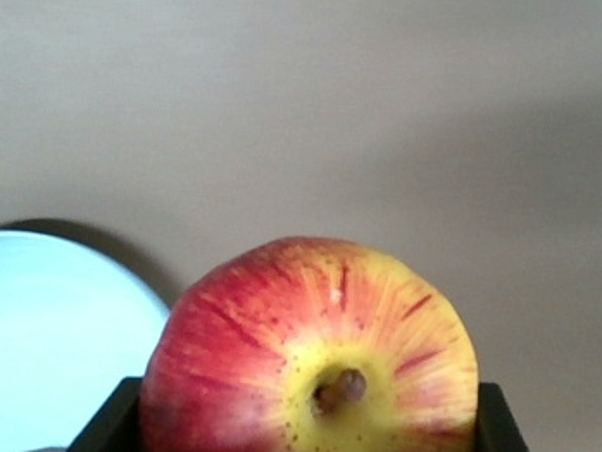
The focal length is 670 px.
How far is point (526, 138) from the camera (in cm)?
39.1
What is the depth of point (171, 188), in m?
0.40
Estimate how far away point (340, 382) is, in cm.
12.7
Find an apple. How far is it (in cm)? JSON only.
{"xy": [309, 389], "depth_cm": 12.5}
